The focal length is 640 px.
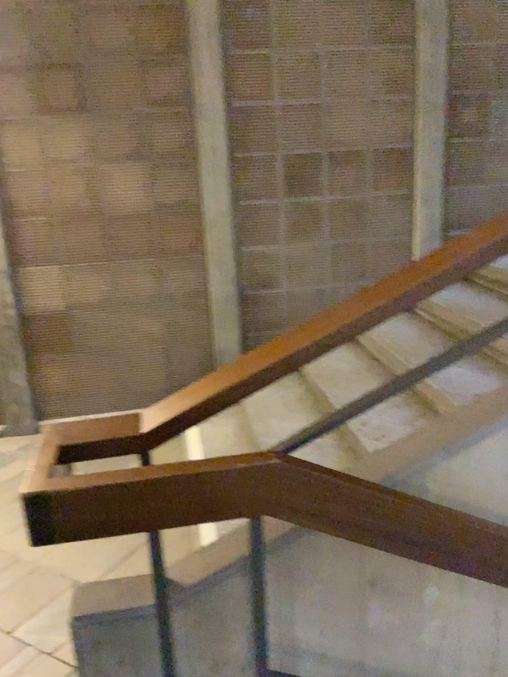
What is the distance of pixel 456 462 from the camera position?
4.89 feet

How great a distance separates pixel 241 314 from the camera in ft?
12.2

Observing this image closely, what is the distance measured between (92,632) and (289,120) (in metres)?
2.78

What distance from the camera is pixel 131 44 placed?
325 centimetres

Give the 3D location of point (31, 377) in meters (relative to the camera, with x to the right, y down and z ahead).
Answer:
(-1.25, 0.22, 3.64)

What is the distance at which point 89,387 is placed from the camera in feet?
12.1

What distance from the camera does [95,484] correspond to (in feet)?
3.91

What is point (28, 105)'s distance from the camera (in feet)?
10.7

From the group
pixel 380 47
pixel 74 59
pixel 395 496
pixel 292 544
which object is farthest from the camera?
pixel 380 47

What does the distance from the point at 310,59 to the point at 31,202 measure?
1650mm

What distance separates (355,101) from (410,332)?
1302 mm

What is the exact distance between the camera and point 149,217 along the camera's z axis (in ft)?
11.5

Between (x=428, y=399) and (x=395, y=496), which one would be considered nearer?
(x=395, y=496)

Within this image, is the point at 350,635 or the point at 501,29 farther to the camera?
the point at 501,29

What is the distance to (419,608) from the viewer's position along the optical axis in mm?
1577

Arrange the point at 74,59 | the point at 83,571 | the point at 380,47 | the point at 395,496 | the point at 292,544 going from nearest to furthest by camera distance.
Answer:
the point at 395,496 < the point at 292,544 < the point at 83,571 < the point at 74,59 < the point at 380,47

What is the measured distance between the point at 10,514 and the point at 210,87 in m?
2.30

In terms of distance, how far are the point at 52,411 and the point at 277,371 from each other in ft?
8.51

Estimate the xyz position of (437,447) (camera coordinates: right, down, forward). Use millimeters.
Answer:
(429, 254, 1497)

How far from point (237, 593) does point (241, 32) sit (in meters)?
2.84

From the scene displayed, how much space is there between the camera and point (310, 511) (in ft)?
4.11

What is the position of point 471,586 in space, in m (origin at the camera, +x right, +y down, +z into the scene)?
(0.52, 0.59, 1.52)

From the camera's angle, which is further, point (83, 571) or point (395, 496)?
point (83, 571)
